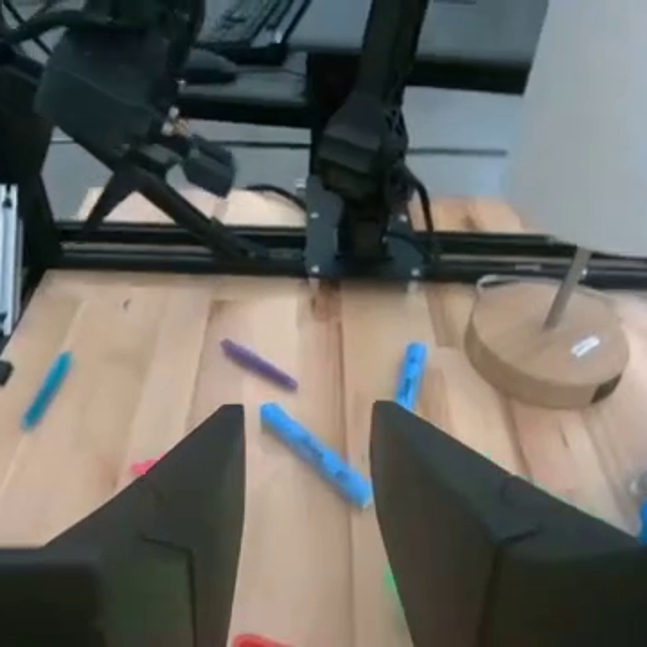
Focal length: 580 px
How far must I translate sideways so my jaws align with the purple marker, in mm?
Left by 20 mm.
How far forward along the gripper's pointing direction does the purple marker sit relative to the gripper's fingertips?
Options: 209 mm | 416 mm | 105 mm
416 mm
